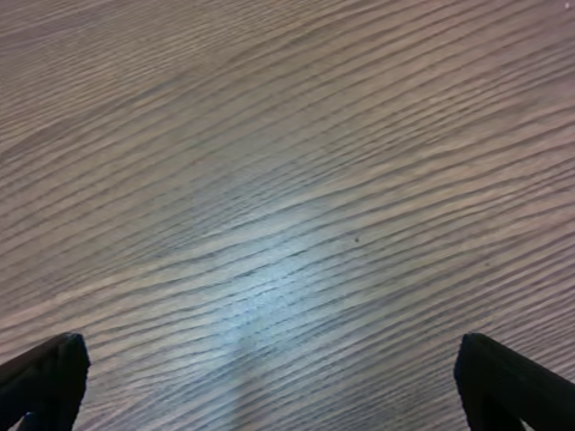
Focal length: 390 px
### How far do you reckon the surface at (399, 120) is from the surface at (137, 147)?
6.7 inches

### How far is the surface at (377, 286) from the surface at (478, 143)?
4.3 inches

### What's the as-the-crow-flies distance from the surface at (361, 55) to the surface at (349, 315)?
6.8 inches

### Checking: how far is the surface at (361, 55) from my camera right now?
10.4 inches

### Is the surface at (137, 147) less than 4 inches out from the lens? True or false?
false

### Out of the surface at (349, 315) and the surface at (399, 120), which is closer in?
the surface at (349, 315)

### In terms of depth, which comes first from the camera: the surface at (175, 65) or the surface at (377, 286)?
the surface at (377, 286)

